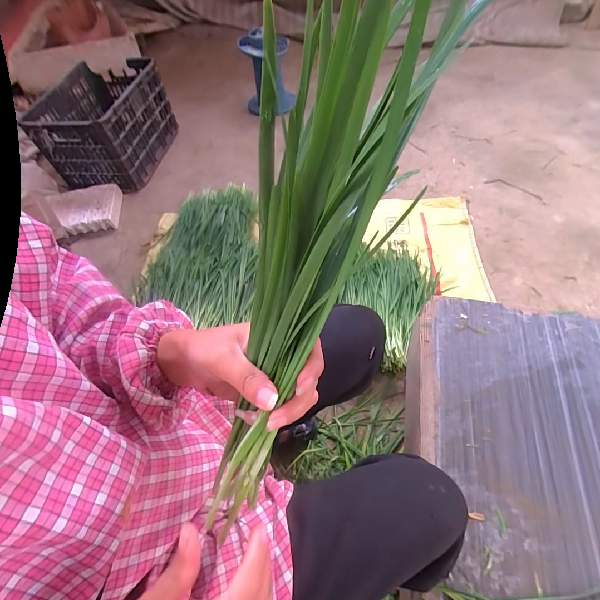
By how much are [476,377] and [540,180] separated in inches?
44.08

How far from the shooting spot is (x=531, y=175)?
127.8 centimetres

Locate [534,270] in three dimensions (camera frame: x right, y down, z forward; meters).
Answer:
(0.700, -0.087, 0.999)

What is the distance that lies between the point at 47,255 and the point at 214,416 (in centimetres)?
24.5

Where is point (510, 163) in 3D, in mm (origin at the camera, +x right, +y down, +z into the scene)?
(824, -536, 1314)

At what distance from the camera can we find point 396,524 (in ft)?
1.007

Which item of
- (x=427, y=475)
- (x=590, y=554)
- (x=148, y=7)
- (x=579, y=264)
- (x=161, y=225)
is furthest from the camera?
(x=148, y=7)

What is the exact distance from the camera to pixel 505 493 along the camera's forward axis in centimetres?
43.7

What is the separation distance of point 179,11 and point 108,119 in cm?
161.3

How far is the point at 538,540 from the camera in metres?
0.408

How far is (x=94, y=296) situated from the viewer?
31.2cm

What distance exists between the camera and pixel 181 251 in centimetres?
107.3

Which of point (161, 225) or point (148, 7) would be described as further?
point (148, 7)

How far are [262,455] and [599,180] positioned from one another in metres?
1.598

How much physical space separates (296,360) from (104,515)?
17.2cm

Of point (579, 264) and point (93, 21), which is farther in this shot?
point (93, 21)

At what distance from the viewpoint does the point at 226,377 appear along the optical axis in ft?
0.665

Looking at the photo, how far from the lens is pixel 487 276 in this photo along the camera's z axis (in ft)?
3.301

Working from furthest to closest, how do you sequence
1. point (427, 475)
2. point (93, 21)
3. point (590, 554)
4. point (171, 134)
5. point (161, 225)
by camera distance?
point (93, 21) > point (171, 134) > point (161, 225) > point (590, 554) > point (427, 475)

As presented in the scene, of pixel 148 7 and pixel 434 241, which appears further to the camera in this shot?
pixel 148 7

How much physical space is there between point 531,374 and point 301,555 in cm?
44.1

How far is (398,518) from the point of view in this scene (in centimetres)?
31.0

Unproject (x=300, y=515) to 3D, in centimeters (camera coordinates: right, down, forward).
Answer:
(0.1, 21.6, 33.5)
